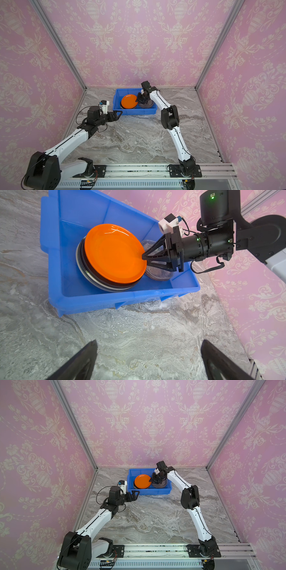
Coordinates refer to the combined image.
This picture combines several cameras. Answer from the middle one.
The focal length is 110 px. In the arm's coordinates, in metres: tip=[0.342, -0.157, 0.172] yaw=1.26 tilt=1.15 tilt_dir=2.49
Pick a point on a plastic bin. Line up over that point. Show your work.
Plastic bin: pixel (52, 256)
Where the gripper would land: (99, 352)
Offset right in the image ≈ -0.104 m
Offset up in the image ≈ 0.092 m
Image right, in the arm's axes = (cos(yaw), sin(yaw)) = (cos(1.26), sin(1.26)) = (0.306, 0.952)
Image up, in the arm's axes = (-sin(yaw), cos(yaw)) = (-0.952, 0.306)
Move = offset right × image right + offset up × image up = -0.104 × (0.306, 0.952) + 0.092 × (-0.952, 0.306) = (-0.119, -0.071) m
Target = tip + move = (0.342, -0.157) + (-0.119, -0.071) = (0.223, -0.228) m
Distance to move = √((-0.119)² + (-0.071)²) = 0.139 m
Lined up before the move (within 0.02 m)? 0.139 ≥ 0.02, so no
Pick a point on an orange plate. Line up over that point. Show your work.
Orange plate: pixel (113, 253)
Where the gripper would land: (99, 352)
Offset right in the image ≈ -0.025 m, after correcting for the viewing angle (in raw pixels, the point is right of the landing spot)
Offset up in the image ≈ 0.192 m
Image right, in the arm's axes = (cos(yaw), sin(yaw)) = (cos(1.26), sin(1.26)) = (0.306, 0.952)
Image up, in the arm's axes = (-sin(yaw), cos(yaw)) = (-0.952, 0.306)
Move = offset right × image right + offset up × image up = -0.025 × (0.306, 0.952) + 0.192 × (-0.952, 0.306) = (-0.190, 0.035) m
Target = tip + move = (0.342, -0.157) + (-0.190, 0.035) = (0.152, -0.122) m
Distance to move = √((-0.190)² + 0.035²) = 0.193 m
Lined up before the move (within 0.02 m)? 0.193 ≥ 0.02, so no
